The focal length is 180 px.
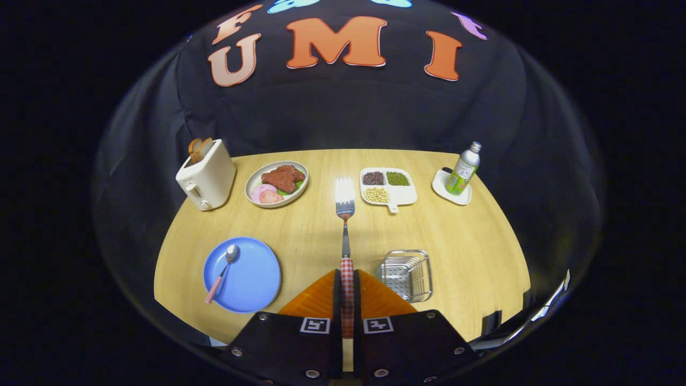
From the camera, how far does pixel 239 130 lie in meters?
0.665

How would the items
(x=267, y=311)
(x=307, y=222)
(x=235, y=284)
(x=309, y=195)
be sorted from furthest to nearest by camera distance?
(x=309, y=195) > (x=307, y=222) > (x=235, y=284) > (x=267, y=311)

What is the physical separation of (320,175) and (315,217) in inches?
7.14

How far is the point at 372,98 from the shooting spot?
533 mm

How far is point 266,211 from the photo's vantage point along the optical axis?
0.442 metres

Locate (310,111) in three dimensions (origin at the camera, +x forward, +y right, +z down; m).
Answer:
(0.588, -0.143, -0.392)

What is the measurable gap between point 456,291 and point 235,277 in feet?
1.598

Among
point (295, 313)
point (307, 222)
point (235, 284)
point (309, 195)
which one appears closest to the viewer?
point (295, 313)

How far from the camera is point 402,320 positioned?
0.061 meters

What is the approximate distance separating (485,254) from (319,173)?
0.560m

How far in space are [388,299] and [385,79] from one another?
0.678 m

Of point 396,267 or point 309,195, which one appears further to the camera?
point 309,195

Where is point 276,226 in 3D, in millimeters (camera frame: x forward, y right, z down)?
(409, -175, 76)

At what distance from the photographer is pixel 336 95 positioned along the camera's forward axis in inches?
20.85

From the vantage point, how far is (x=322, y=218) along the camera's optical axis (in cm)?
42.6

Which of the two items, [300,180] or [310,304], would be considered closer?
[310,304]

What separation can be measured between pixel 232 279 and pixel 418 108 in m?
0.841

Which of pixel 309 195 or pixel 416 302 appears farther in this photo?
pixel 309 195

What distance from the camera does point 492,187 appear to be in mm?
813

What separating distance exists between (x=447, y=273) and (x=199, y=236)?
66.0 cm

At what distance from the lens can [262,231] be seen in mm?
397

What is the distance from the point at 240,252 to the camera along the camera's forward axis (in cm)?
33.6

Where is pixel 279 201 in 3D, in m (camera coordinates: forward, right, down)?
(0.432, -0.175, 0.006)
